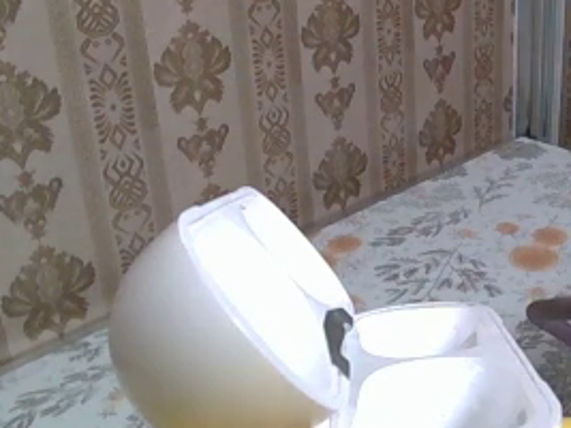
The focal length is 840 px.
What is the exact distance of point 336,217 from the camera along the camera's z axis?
32.01 inches

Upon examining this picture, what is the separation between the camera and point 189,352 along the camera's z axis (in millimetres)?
67

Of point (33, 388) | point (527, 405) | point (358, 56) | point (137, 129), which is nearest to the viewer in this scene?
point (527, 405)

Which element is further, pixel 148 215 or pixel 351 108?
pixel 351 108

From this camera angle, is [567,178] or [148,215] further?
[567,178]

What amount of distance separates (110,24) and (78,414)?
26.5 centimetres

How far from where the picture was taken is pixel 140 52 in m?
0.64

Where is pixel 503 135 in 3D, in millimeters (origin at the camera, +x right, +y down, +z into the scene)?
(254, -91, 947)

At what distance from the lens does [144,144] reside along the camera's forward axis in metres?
0.66

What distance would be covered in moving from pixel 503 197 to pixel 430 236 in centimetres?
10.4

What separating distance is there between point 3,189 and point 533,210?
438 mm

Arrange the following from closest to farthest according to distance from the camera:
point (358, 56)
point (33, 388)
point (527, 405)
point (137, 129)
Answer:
point (527, 405), point (33, 388), point (137, 129), point (358, 56)

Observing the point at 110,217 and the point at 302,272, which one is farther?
the point at 110,217

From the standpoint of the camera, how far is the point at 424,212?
2.490ft

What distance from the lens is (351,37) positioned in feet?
2.48

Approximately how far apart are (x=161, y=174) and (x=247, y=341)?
62.3 cm

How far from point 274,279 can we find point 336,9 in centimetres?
68.7

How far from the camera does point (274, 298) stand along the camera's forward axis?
0.07m

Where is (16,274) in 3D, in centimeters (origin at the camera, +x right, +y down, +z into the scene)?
(-18.6, 4.2, 63.2)

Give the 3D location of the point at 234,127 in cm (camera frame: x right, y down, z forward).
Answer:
(-4.1, -7.3, 70.8)

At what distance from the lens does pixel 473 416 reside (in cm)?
7.7

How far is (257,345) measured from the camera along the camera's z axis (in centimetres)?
6.5

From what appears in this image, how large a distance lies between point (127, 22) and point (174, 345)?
58.4cm
